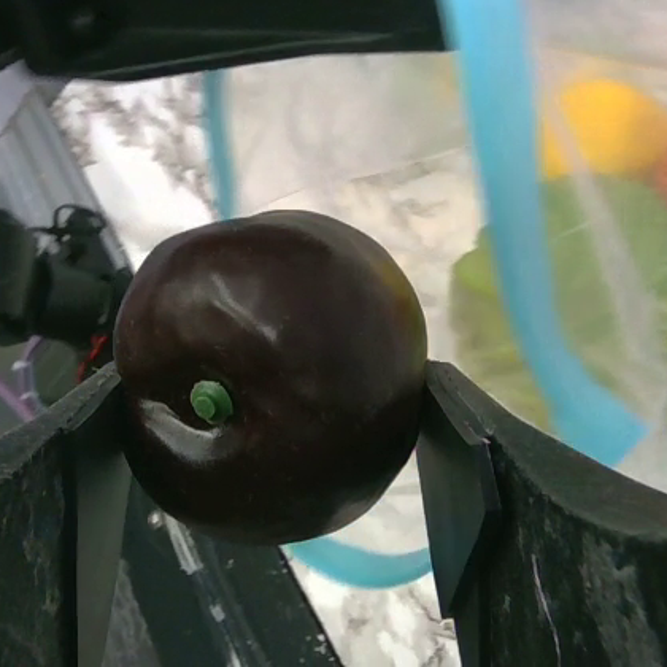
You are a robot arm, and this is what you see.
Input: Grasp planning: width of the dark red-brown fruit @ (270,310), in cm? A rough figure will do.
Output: 5
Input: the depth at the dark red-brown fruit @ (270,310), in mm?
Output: 106
